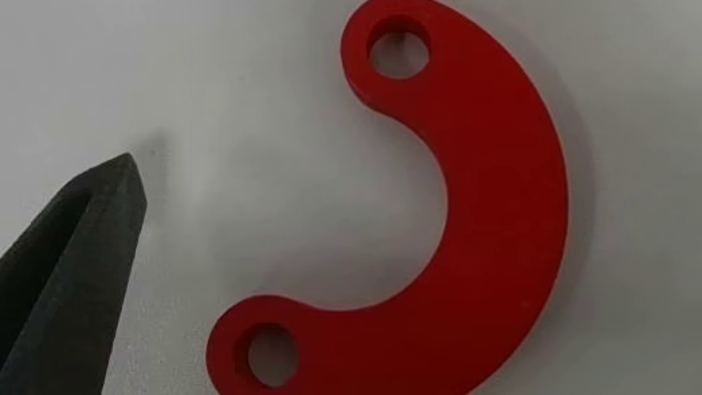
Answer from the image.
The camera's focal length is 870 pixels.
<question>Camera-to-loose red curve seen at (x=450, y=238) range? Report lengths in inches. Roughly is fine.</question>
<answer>5 inches</answer>
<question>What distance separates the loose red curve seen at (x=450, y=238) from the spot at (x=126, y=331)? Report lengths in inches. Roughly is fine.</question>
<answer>2 inches</answer>
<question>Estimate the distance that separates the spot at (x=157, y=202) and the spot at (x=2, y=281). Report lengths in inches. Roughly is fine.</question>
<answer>2 inches</answer>
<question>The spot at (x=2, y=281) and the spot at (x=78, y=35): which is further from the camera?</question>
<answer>the spot at (x=78, y=35)</answer>
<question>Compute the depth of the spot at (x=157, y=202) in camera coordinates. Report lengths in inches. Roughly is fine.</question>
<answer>6 inches</answer>
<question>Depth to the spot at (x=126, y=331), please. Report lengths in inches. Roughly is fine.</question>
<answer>6 inches</answer>
